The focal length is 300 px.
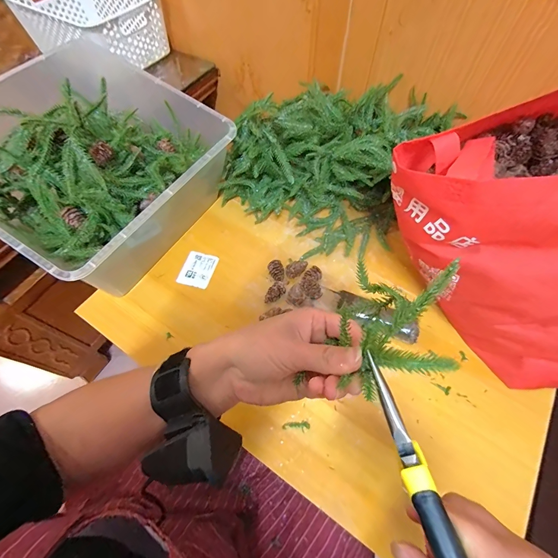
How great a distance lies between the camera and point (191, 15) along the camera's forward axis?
718 mm

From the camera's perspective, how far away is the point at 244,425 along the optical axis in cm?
35.4

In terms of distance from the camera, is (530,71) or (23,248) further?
(530,71)

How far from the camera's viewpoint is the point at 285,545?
1.108ft

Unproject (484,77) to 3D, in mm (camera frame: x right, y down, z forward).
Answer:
(316, -309, 454)

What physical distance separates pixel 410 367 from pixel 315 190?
0.290 meters

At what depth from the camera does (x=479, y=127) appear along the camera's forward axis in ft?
0.957

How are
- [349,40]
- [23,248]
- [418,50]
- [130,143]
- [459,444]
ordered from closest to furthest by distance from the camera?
[23,248] < [459,444] < [130,143] < [418,50] < [349,40]

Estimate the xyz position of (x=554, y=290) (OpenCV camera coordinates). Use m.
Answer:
(0.284, 0.012, 0.304)

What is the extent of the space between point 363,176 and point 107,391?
1.409 ft

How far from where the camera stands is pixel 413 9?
0.447 meters

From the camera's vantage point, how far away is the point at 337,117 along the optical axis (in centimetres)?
50.5

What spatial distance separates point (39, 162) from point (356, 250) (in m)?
0.447

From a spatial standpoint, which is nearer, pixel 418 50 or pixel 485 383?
pixel 485 383

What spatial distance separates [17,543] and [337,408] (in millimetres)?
296

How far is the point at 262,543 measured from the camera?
0.345 m

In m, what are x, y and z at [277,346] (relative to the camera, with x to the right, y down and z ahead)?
(-0.001, 0.048, 0.211)

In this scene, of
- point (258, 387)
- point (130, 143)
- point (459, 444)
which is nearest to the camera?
point (258, 387)

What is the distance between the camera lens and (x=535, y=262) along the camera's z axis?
29.9 cm

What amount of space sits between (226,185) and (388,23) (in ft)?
1.204

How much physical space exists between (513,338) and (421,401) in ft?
0.429

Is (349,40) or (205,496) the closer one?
(205,496)

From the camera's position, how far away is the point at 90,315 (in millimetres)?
425
